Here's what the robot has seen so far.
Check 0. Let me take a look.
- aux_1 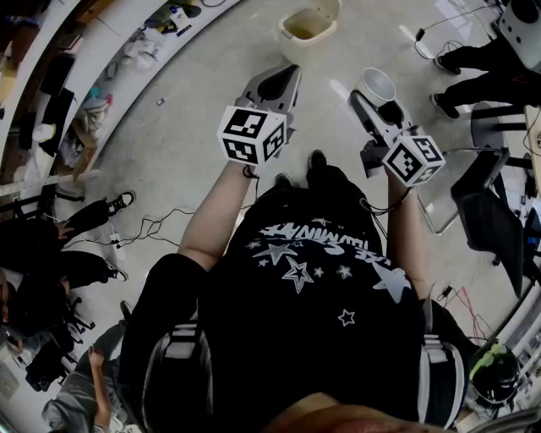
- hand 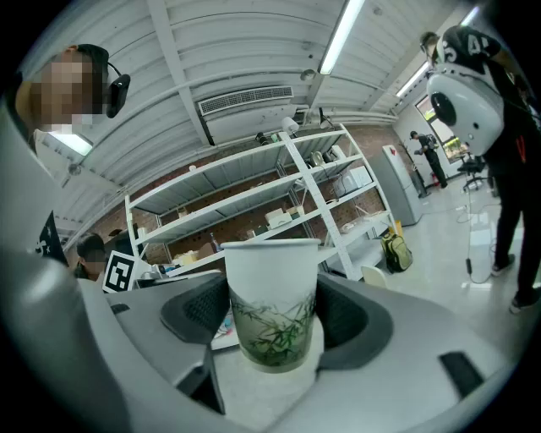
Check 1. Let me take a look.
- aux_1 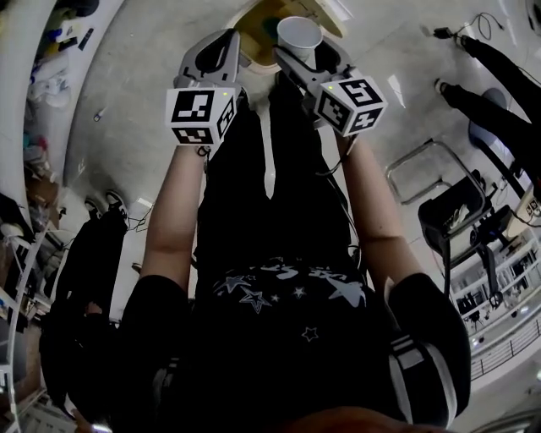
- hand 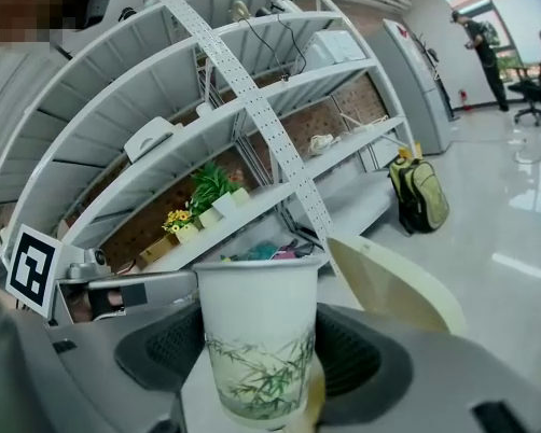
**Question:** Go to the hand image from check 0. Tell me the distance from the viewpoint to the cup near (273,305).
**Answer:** 7 cm.

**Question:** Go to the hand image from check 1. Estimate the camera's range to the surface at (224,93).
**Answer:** 110 cm.

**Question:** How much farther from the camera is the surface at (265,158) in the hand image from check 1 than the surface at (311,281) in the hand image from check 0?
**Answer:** 124 cm.

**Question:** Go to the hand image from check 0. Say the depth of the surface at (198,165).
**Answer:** 184 cm.

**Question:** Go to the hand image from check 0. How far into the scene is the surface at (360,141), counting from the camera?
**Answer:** 241 cm.

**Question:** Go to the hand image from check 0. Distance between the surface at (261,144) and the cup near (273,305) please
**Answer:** 155 cm.

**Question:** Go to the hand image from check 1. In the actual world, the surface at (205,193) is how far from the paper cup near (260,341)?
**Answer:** 72 cm.

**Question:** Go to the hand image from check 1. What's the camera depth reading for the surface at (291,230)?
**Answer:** 139 cm.

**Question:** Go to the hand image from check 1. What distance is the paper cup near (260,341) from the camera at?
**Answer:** 6 cm.

